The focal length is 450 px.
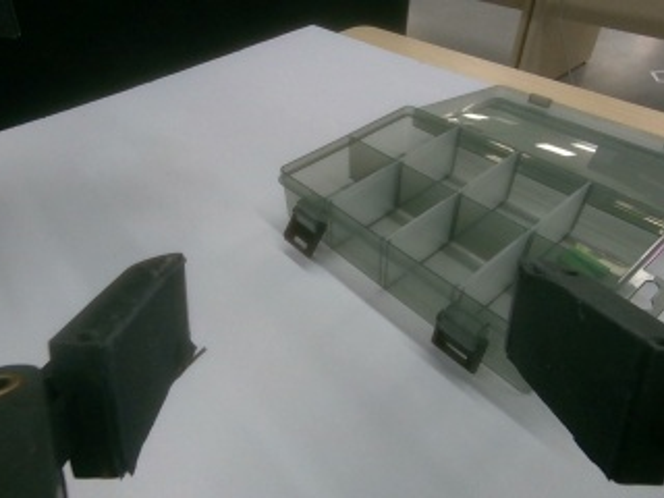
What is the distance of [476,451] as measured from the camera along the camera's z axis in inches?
8.12

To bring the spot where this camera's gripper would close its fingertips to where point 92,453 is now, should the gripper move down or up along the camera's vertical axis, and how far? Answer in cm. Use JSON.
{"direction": "down", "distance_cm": 2.3}

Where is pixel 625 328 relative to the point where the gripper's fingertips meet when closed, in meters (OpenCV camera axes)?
(0.041, 0.005, -0.044)

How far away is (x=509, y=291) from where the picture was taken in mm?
271

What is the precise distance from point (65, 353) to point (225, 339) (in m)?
0.199

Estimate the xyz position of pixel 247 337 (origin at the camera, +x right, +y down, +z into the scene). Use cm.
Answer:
(-4.8, 5.0, 25.4)

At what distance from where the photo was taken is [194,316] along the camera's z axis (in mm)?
265

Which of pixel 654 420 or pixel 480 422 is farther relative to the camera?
pixel 480 422

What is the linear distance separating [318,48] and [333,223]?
0.374 metres

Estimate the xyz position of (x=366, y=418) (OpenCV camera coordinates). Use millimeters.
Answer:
(16, 81, 218)

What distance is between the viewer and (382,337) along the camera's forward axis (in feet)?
0.826

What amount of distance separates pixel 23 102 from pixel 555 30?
71.55 inches

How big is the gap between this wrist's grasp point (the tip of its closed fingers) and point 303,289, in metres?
0.168

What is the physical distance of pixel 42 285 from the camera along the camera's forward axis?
0.939 feet

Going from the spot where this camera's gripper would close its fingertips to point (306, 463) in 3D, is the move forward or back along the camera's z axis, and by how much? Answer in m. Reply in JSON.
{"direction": "forward", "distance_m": 0.090}

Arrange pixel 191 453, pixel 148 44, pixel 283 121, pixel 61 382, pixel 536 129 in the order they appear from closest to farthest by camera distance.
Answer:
pixel 61 382, pixel 191 453, pixel 536 129, pixel 283 121, pixel 148 44

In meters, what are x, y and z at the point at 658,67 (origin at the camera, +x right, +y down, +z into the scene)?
(1.361, -0.759, 1.952)

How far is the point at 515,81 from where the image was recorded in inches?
20.61

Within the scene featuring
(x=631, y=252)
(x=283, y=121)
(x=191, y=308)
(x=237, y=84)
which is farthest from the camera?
(x=237, y=84)

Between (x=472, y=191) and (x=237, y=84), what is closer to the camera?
(x=472, y=191)

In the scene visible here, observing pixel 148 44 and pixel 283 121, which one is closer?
pixel 283 121

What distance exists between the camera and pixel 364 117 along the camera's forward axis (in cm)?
43.6

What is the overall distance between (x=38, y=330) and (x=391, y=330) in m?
0.209

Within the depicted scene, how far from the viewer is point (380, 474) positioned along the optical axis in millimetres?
199

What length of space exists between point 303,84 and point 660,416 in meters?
0.480

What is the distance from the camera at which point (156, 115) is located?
0.454 meters

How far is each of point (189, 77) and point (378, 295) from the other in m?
0.387
